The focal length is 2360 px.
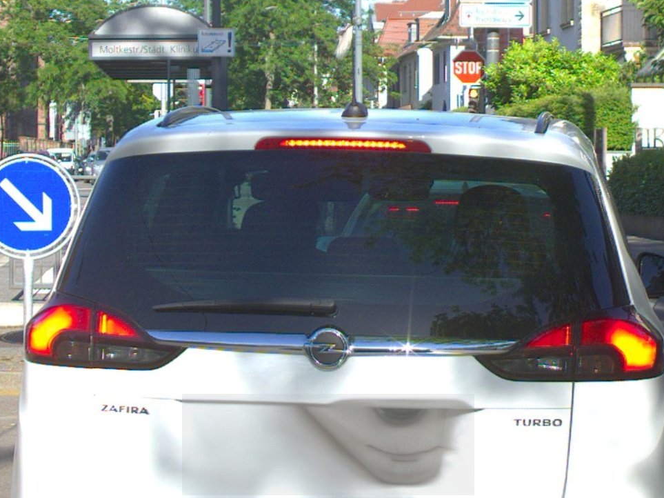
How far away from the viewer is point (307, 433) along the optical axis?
5872mm

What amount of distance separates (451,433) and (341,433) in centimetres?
27

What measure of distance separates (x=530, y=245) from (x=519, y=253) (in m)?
0.08

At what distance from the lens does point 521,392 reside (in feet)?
19.4

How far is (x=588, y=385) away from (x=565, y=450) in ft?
0.56

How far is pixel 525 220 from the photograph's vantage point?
6000 millimetres

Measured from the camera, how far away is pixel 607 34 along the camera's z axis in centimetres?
6678

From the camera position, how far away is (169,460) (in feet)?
19.4

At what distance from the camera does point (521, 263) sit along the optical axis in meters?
5.86

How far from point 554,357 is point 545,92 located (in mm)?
52854

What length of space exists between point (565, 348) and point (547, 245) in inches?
10.2

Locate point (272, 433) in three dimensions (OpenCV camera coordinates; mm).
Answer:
(-146, 454, 5868)

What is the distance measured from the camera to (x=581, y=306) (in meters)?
5.91

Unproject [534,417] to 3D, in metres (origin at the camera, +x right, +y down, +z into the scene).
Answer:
(0.50, 0.41, 5.80)

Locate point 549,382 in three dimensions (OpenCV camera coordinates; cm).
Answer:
(53, 32, 579)

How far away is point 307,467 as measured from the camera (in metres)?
5.89

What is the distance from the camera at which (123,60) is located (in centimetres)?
3268

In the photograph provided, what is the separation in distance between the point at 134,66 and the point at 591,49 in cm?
3496
